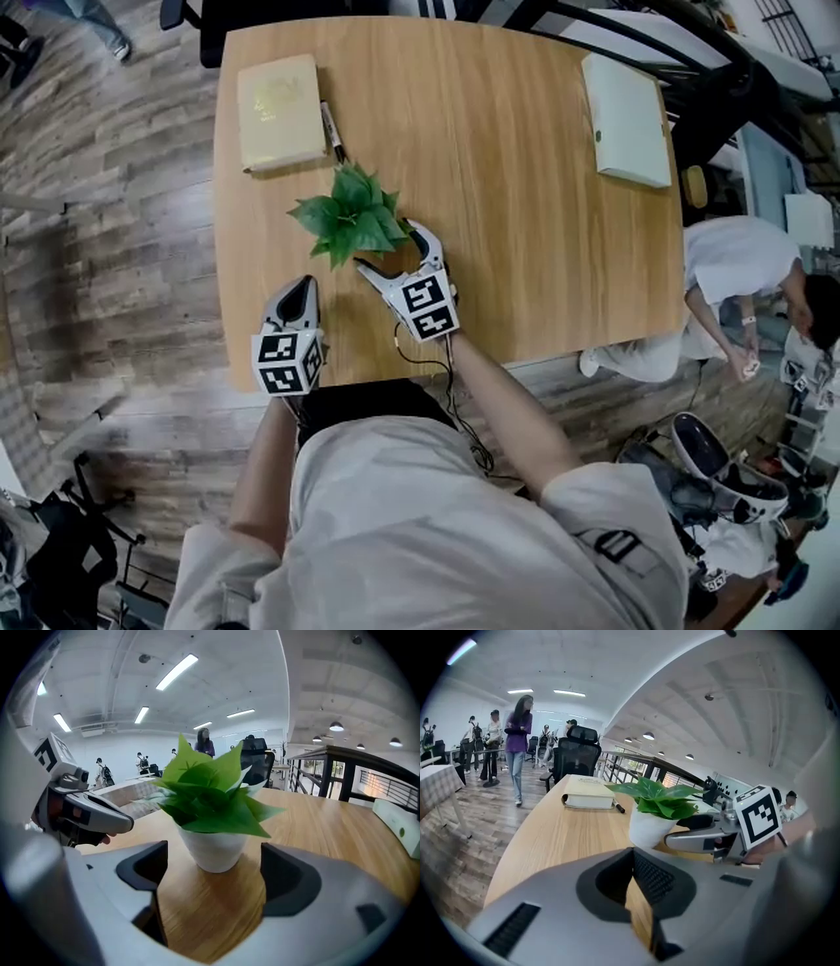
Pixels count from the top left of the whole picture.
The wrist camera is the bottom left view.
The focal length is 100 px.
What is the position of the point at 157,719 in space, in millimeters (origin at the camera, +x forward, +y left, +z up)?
(3921, 2858, 3924)

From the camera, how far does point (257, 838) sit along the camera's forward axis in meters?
0.19

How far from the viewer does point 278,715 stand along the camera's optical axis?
3222 mm

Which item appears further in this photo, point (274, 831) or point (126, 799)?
point (126, 799)

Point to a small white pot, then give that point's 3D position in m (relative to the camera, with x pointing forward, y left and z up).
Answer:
(211, 850), at (0.098, 0.001, -0.058)

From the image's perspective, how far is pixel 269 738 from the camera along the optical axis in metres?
3.98

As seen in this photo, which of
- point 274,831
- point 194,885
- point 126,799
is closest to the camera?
point 194,885

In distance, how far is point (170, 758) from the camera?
5.38 m

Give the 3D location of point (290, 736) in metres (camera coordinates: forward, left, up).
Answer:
(3.433, -3.556, 2.763)

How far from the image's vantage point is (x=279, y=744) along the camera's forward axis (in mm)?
3818

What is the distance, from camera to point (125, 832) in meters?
0.11

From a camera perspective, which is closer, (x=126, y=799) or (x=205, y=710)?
(x=126, y=799)

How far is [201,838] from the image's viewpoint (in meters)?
0.09

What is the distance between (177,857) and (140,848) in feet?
0.36

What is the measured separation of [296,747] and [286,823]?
7.12 metres

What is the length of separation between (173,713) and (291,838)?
6101 mm

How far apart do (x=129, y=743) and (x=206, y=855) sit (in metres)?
5.85

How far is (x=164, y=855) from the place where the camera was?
88 millimetres
